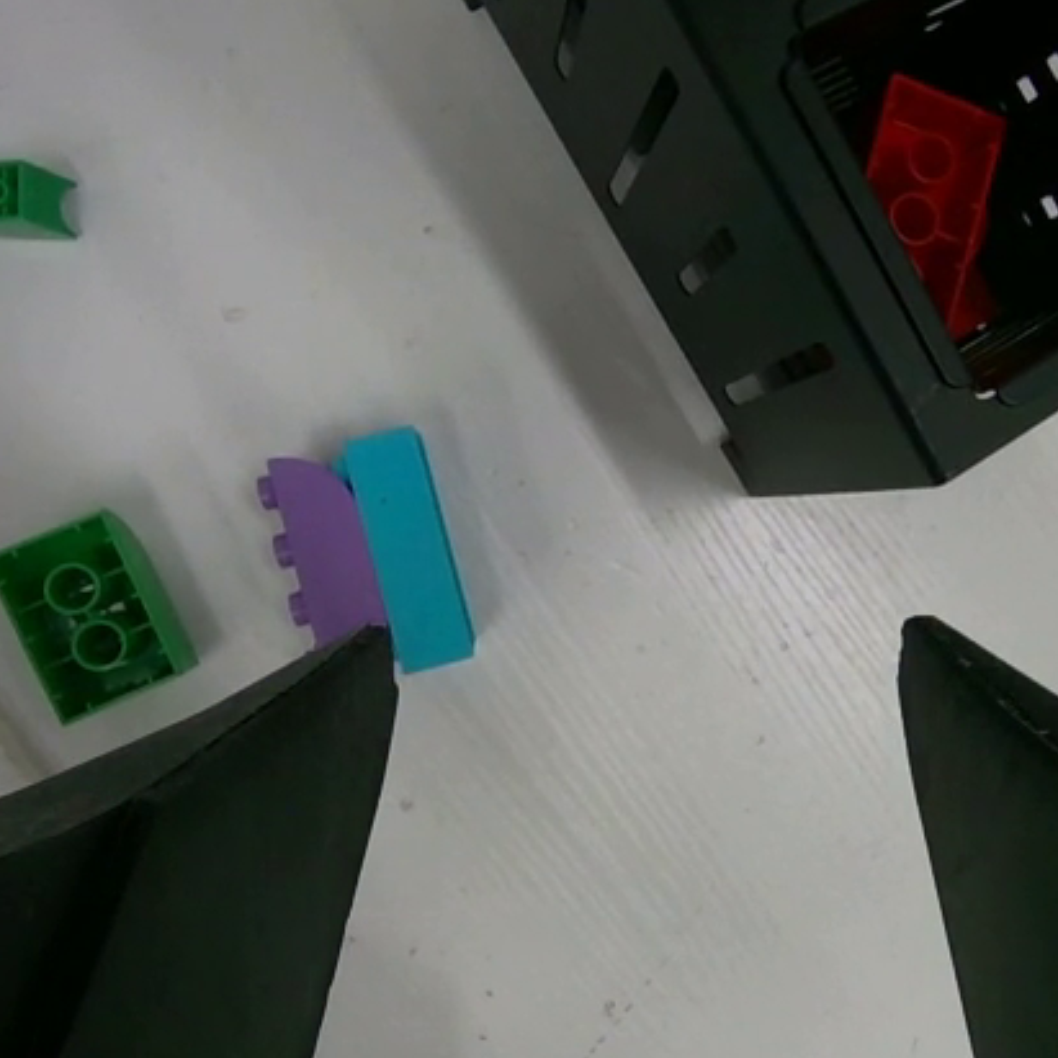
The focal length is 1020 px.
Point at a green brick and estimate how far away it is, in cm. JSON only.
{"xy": [86, 598], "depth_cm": 26.3}
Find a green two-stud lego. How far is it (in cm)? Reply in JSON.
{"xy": [3, 196], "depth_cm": 26.0}
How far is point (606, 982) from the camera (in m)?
0.309
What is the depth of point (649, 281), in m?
0.292
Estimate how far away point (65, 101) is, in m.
0.277
